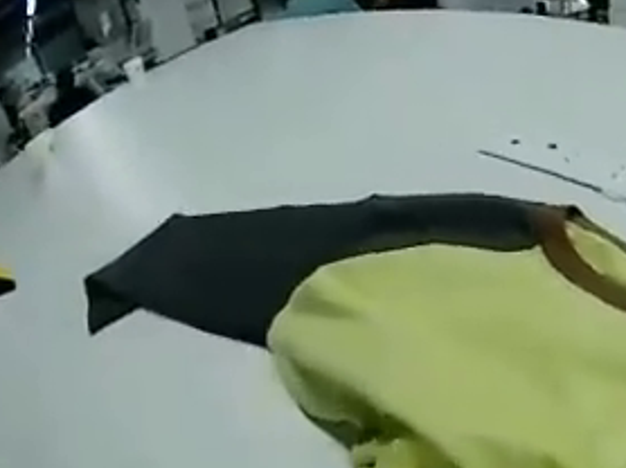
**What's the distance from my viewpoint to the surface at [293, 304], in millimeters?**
about 278 mm

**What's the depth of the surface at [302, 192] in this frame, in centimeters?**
about 41.3 cm

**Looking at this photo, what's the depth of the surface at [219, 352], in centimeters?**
about 28.0 cm

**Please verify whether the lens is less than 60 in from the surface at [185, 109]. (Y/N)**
Y

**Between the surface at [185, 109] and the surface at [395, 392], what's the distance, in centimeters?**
about 75.2 cm

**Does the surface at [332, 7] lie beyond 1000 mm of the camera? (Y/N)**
Y

